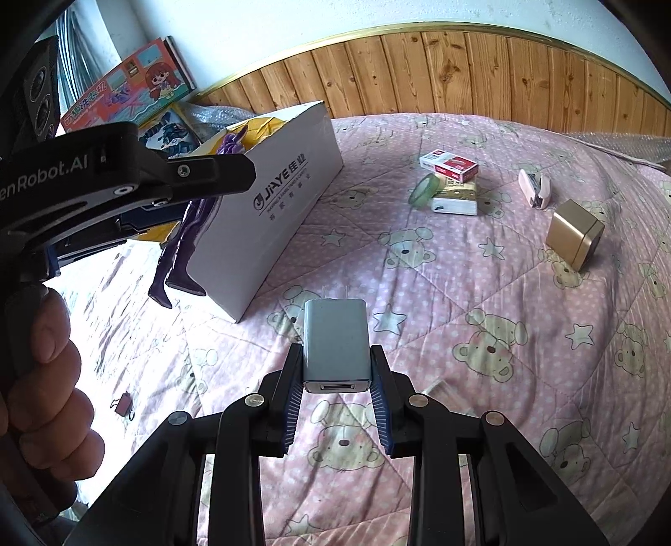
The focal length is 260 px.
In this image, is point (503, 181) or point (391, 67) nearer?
point (503, 181)

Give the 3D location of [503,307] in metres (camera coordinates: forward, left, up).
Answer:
(0.186, -0.142, -0.019)

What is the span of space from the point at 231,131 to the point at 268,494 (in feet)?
1.776

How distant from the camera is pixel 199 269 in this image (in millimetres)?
201

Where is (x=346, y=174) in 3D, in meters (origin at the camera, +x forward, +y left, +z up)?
(0.376, -0.017, 0.171)

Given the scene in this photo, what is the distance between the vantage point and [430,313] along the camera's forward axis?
205 mm

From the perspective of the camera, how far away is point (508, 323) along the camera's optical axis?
177 millimetres

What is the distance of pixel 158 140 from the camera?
601mm

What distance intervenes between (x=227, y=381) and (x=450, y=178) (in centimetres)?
32.4

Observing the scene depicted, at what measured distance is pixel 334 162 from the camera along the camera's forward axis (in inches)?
14.45

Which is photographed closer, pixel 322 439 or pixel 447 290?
pixel 322 439

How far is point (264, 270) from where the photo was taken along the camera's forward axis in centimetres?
28.1

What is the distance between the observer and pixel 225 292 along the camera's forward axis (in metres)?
0.233

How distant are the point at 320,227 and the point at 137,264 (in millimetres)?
424

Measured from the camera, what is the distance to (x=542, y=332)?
0.160m

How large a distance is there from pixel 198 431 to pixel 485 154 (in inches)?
18.21

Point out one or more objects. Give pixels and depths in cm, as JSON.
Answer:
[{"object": "small grey charger", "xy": [335, 345], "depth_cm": 11.2}]
